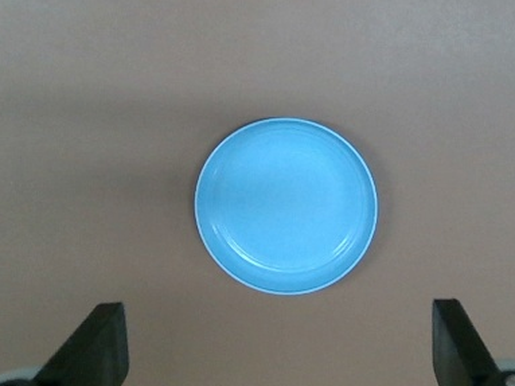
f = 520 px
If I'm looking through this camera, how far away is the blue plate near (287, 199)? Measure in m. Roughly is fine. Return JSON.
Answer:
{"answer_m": 0.58}
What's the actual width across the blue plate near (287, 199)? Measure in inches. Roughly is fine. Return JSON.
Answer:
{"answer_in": 8}
